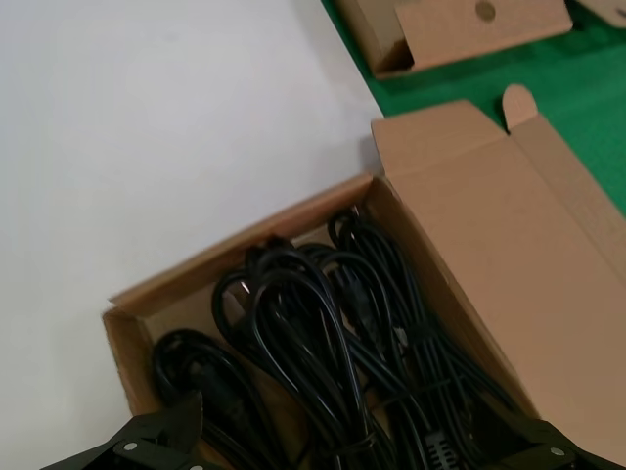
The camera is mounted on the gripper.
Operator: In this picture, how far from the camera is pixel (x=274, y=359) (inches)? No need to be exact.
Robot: 9
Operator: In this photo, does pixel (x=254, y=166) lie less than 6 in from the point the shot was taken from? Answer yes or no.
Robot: no
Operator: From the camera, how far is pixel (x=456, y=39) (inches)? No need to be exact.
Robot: 12
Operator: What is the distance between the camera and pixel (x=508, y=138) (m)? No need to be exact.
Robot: 0.35
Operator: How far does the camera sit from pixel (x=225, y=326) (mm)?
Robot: 251
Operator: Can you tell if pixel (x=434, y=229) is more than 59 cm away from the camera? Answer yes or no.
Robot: no
